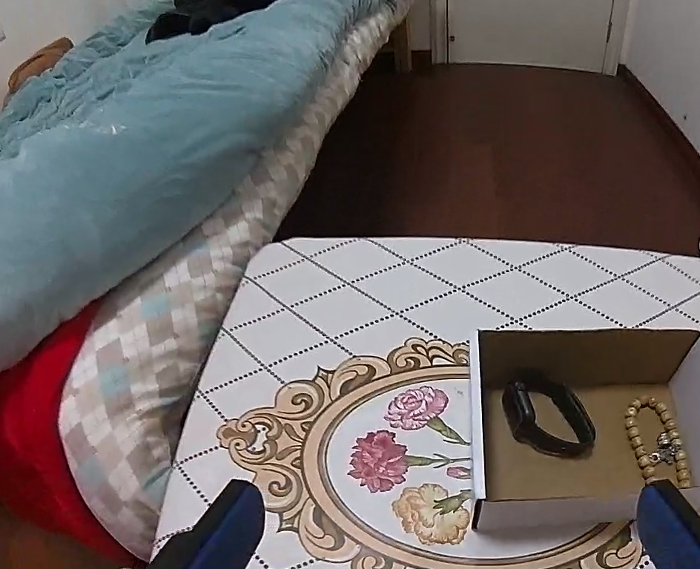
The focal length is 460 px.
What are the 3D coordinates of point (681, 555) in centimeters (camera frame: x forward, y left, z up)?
(6.2, -6.6, -5.5)

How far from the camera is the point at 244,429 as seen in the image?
348mm

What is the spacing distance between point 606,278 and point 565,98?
162.6 centimetres

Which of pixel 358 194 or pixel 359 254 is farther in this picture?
pixel 358 194

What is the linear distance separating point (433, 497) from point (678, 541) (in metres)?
0.238

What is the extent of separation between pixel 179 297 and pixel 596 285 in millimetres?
417

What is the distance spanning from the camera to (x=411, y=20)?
190.7cm

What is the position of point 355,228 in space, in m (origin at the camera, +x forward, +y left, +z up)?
(1.201, -0.012, 0.149)

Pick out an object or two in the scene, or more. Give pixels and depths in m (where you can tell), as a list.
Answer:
- beaded bracelet [654,443]
- floral medallion [368,461]: 0.311 m
- blue quilt [96,164]: 0.405 m
- black watch band [547,421]
- open cardboard box [561,510]: 0.218 m

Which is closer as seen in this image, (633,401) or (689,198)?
(633,401)

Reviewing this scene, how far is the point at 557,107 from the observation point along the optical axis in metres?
1.601

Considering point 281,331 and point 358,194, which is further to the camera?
point 358,194

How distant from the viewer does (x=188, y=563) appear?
74 mm

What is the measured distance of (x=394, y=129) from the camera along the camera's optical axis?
1.567 m

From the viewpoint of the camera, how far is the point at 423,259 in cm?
44.6

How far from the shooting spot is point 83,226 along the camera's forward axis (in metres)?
0.382

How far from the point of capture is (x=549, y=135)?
4.716 ft

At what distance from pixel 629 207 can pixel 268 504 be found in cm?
125.2
